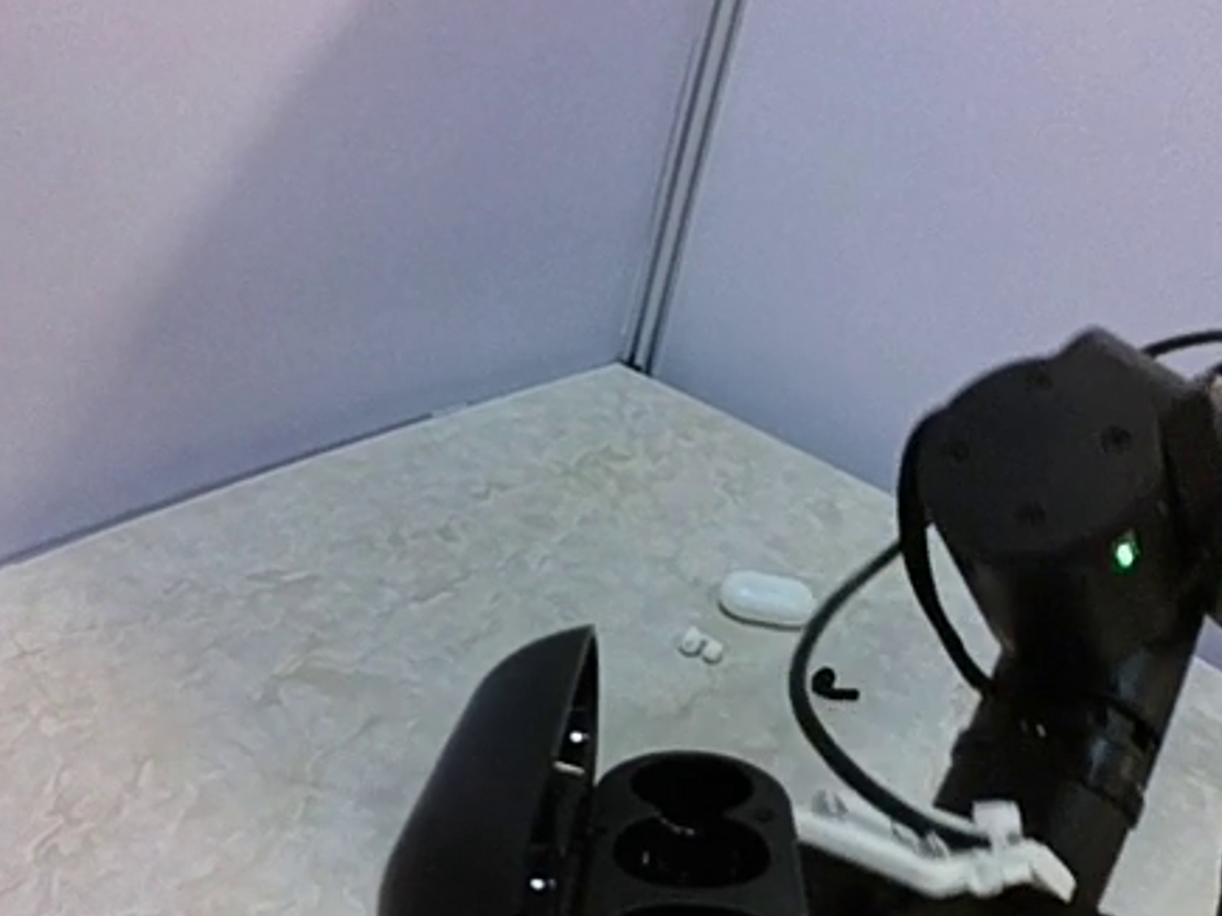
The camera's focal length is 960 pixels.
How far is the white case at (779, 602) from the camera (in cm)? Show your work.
Actual size ≈ 6.4 cm
Endpoints: (721, 591), (812, 609)
Size in pixels = √((812 − 721)² + (609 − 591)²) = 93 px
Depth = focal length × actual size ÷ size in pixels = 960 × 6.4 ÷ 93 = 66.1 cm
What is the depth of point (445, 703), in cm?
51.0
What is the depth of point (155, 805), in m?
0.397
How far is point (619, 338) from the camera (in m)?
1.023
